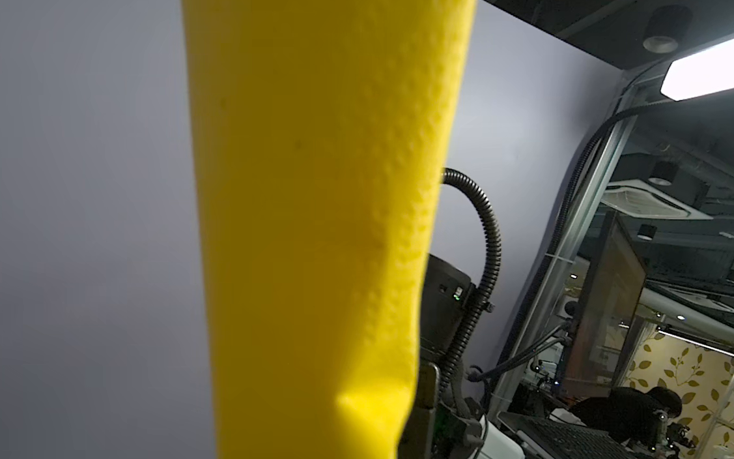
Operator: The spot at x=34, y=68 or the spot at x=628, y=274, which one's closer?
Robot: The spot at x=34, y=68
Operator: Need the farther of the spot at x=198, y=143 and the spot at x=65, y=347 from the camera.
Robot: The spot at x=65, y=347
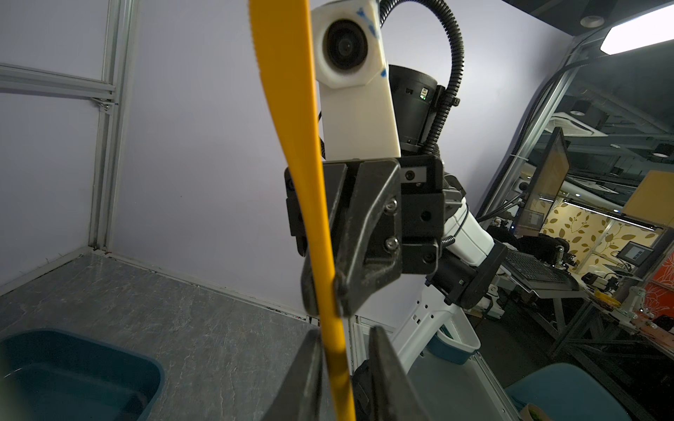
Operator: The spot at x=296, y=179 or the spot at x=180, y=131, which one's closer?
Robot: The spot at x=296, y=179
Operator: Need the farther of the spot at x=482, y=285 and the spot at x=144, y=194 from the camera.
Robot: The spot at x=144, y=194
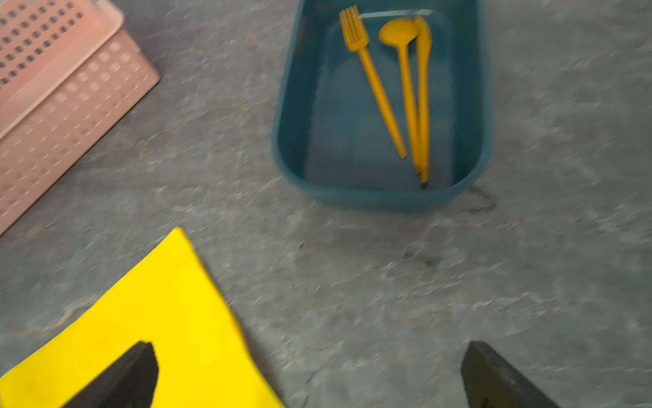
Operator: The spot at x=93, y=209 or the spot at x=593, y=252, which one's closer?
Robot: The spot at x=593, y=252
Operator: Need the farther of the spot at x=560, y=273 and the spot at x=104, y=132 from the camera.
Robot: The spot at x=104, y=132
